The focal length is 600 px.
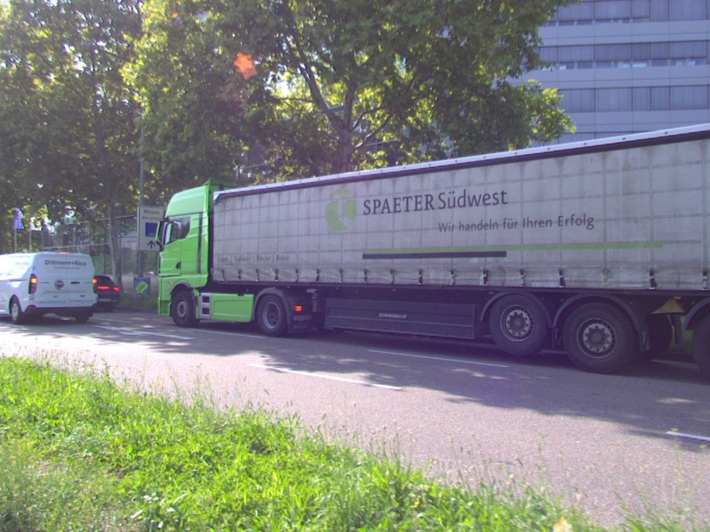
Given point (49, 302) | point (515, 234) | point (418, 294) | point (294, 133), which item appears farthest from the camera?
point (294, 133)

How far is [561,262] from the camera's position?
9432 millimetres

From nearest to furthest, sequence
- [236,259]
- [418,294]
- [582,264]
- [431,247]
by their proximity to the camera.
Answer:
[582,264], [431,247], [418,294], [236,259]

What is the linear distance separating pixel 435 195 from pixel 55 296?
425 inches

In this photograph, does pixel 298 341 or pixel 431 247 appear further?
pixel 298 341

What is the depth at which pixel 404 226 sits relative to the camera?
1136 cm

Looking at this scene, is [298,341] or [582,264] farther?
[298,341]

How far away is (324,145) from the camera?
61.8 ft

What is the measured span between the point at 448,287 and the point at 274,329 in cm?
462

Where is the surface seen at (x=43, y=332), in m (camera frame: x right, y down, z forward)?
(-7.64, 1.57, 14.68)

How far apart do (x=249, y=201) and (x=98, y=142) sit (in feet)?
56.9

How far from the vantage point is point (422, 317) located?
1107 centimetres

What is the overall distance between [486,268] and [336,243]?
3.47 m

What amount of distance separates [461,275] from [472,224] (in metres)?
0.89

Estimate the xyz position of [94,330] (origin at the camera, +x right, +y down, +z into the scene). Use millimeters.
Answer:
(-6728, 1609, 15456)

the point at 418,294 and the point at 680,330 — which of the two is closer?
the point at 680,330

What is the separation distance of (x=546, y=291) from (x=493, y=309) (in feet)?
3.71

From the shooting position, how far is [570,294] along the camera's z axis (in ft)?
32.3

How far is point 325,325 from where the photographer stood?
13.1 m

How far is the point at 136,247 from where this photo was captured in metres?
24.5

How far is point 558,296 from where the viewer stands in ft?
32.4

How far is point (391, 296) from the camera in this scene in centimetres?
1204

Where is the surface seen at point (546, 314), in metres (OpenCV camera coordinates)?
(3.03, 0.75, 9.58)
